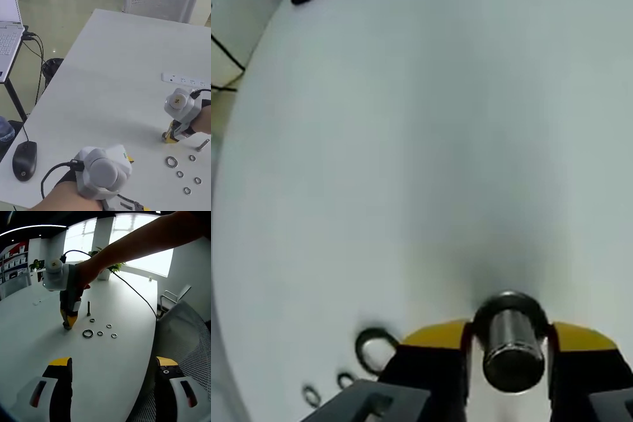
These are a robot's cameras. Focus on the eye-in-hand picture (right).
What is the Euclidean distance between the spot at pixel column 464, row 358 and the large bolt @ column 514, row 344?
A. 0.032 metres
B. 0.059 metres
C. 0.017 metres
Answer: C.
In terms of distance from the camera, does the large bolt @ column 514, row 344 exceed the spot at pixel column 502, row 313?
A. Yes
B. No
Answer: B.
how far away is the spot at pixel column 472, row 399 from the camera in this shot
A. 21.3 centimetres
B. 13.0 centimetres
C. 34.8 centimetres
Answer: B.
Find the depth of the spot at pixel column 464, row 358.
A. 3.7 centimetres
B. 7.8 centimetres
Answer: B.
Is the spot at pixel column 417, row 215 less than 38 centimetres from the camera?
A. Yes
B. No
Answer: A.
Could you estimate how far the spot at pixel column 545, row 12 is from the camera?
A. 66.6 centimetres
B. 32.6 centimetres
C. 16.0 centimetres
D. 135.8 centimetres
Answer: C.
